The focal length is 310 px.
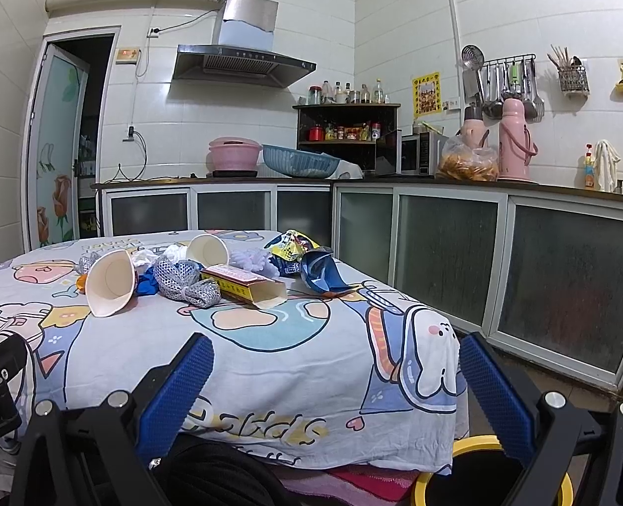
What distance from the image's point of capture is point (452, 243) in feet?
3.820

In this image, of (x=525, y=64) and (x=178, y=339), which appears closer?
(x=178, y=339)

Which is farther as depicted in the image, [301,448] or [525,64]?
[525,64]

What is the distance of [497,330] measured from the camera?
1004 millimetres

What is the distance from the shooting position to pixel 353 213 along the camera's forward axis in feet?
5.830

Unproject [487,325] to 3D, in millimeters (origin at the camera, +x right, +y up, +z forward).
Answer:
(680, -290, 1025)

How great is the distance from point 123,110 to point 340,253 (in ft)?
5.959

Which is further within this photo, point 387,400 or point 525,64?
point 525,64

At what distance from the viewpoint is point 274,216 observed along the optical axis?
175.2 centimetres

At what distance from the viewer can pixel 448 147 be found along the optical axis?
46.20 inches

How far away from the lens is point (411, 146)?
1.572 metres

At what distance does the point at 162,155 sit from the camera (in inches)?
73.47

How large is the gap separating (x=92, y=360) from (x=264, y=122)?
2.258 meters

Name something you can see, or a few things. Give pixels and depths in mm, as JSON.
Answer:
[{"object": "tipped red-and-white paper cup", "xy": [111, 283], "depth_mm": 317}, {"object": "long yellow-red carton", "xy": [246, 285], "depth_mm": 337}]

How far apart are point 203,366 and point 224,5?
244.3cm

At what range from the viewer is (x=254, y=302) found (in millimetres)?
345

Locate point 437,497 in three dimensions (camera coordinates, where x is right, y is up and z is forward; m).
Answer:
(0.213, -0.445, 0.382)

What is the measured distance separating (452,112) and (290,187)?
1134 mm
